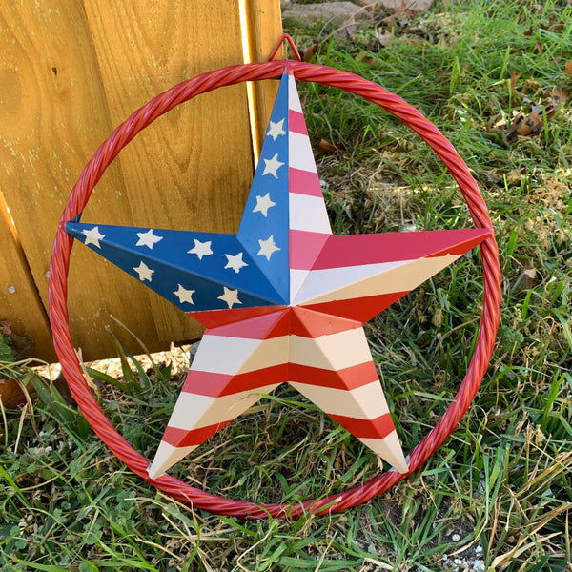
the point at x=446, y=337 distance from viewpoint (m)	1.4
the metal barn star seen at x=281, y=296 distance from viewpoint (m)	1.1
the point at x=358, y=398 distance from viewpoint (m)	1.2
